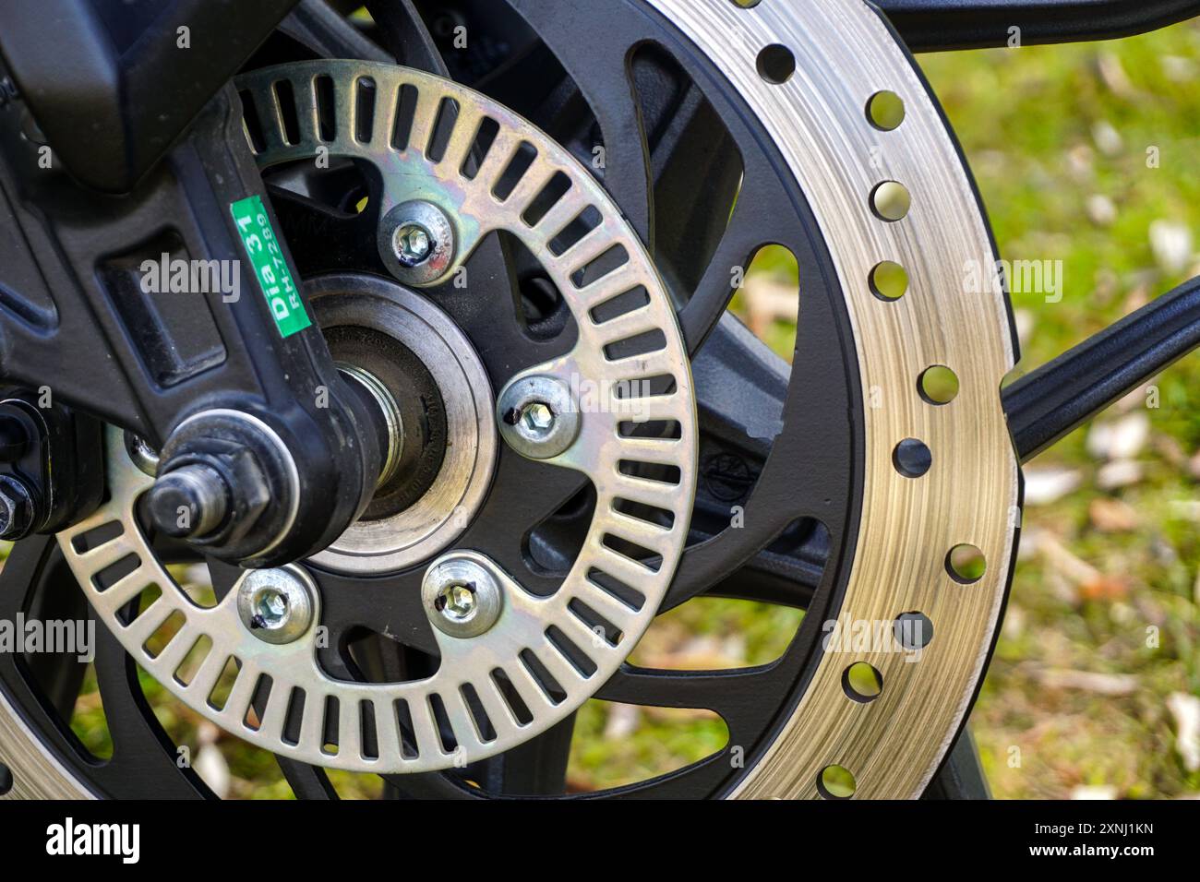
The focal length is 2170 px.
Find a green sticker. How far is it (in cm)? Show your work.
Location: (269, 266)
Edge pixels: (243, 199), (295, 331)
Size in the image = sqrt((295 - 243)^2 + (331 - 199)^2) = 142 px
Actual size: about 3.2 cm
Depth = focal length * actual size / size in the image = 2170 * 3.2 / 142 = 48.9 cm
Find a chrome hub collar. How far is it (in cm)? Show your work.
Location: (459, 411)
Edge pixels: (401, 286), (427, 559)
Size in the image = sqrt((427 - 401)^2 + (559 - 286)^2) = 274 px
Actual size: about 6.4 cm
Depth = focal length * actual size / size in the image = 2170 * 6.4 / 274 = 50.7 cm
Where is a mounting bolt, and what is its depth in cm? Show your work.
Location: (538, 416)
Edge pixels: (510, 383), (564, 450)
Size in the image = sqrt((564 - 510)^2 + (450 - 383)^2) = 86 px
Actual size: about 2.0 cm
Depth = focal length * actual size / size in the image = 2170 * 2.0 / 86 = 50.5 cm
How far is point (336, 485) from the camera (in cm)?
47.5
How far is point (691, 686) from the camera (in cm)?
51.6
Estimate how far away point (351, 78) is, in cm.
49.4
